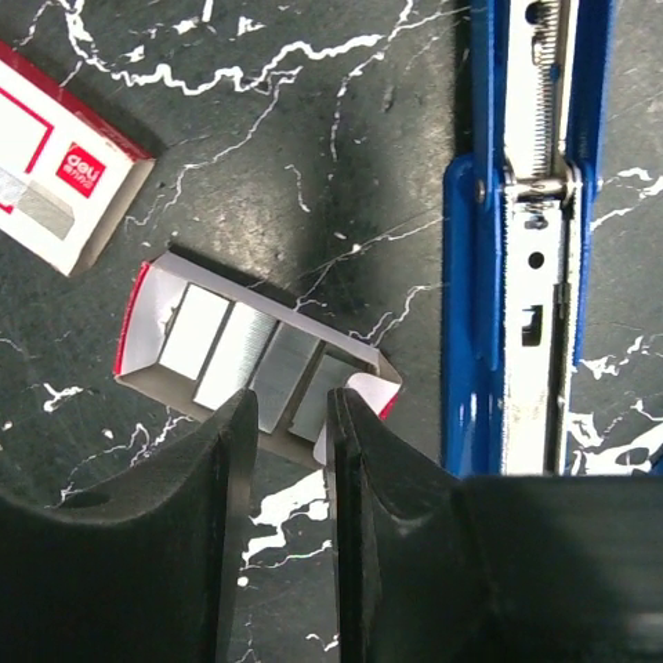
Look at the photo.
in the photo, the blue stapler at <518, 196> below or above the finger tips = above
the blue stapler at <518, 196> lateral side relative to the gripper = right
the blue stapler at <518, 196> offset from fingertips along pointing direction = 0.015 metres
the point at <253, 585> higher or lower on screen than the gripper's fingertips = lower
